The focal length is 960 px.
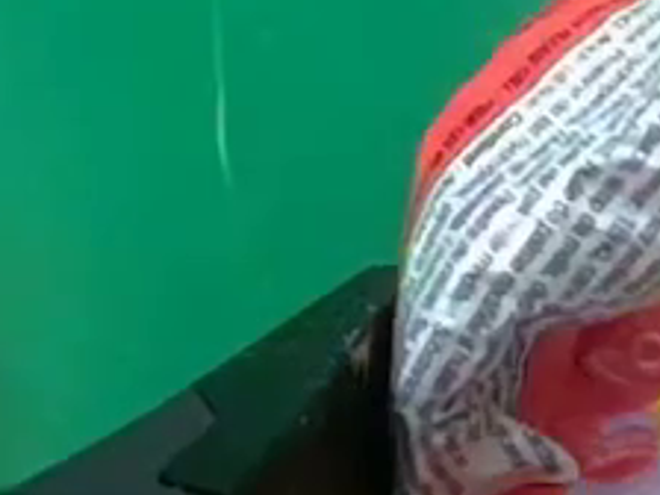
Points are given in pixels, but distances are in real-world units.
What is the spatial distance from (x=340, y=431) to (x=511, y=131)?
0.097 feet

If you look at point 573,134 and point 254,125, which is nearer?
point 573,134

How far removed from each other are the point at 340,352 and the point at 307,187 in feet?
0.117

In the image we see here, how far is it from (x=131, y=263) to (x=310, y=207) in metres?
0.022

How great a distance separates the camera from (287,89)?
0.118 meters

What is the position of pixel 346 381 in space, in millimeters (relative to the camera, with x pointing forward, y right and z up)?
(82, 2, -11)

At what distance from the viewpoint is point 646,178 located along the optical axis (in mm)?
77

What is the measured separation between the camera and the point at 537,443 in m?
0.089

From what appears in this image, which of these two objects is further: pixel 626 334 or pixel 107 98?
pixel 107 98

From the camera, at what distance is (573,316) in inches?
3.27

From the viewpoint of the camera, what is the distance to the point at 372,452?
9.0 cm

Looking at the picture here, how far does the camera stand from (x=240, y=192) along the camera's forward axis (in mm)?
118

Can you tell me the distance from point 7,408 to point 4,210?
0.023 metres

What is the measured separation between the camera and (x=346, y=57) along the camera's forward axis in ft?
0.381

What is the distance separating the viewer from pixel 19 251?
0.404ft

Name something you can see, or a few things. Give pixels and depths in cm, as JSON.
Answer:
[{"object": "red packet", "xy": [431, 375], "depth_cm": 8.4}]

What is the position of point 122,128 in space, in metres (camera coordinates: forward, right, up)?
(0.122, -0.025, 0.015)
